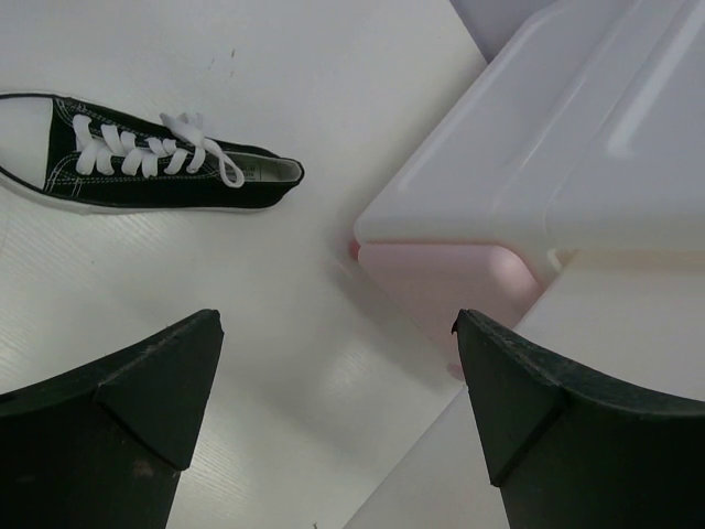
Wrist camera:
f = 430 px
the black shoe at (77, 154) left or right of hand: Left.
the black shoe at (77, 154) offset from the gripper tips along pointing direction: 20 cm.
